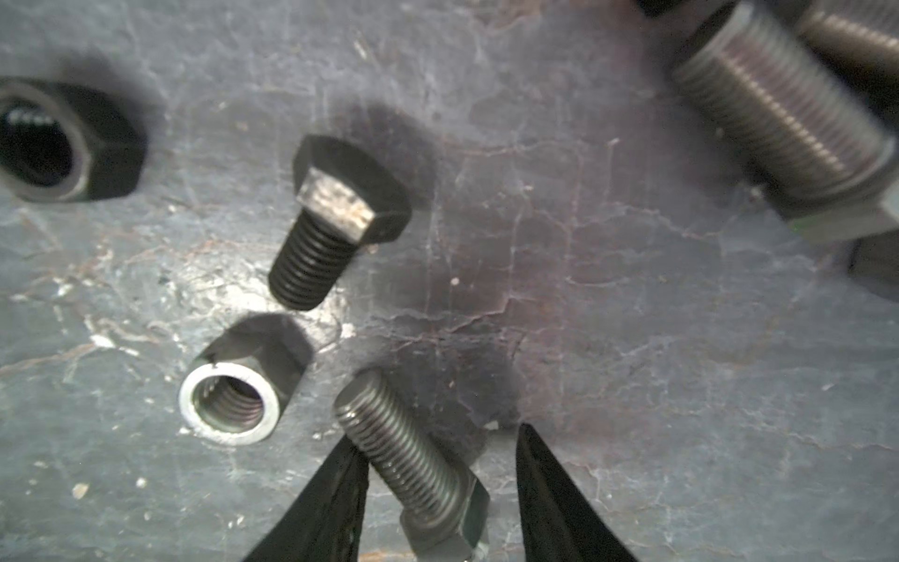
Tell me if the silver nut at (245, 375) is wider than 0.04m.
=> No
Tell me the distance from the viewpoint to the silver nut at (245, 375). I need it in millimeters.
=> About 75mm
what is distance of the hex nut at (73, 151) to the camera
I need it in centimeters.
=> About 6.0cm
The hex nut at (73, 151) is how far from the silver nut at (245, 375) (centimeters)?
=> About 5.3cm
